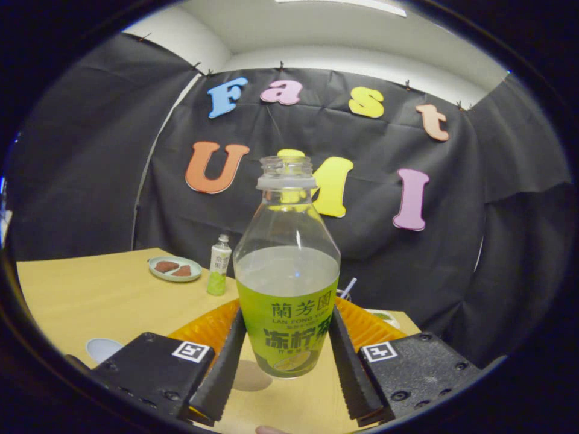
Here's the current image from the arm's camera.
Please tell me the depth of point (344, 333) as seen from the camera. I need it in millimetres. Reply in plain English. The z-distance from the camera to point (344, 333) is 90 millimetres.
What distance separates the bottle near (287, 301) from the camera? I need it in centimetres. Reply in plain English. The bottle near (287, 301) is at a depth of 8.9 centimetres.
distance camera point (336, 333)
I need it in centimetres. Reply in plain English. The z-distance from the camera to point (336, 333) is 10.0 centimetres.
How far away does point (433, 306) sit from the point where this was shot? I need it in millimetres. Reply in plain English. Looking through the camera, point (433, 306) is about 588 millimetres away.
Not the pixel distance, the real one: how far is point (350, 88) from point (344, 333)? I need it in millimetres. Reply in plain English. Taking depth into account, point (350, 88) and point (344, 333) are 1167 millimetres apart.
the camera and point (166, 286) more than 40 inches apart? No
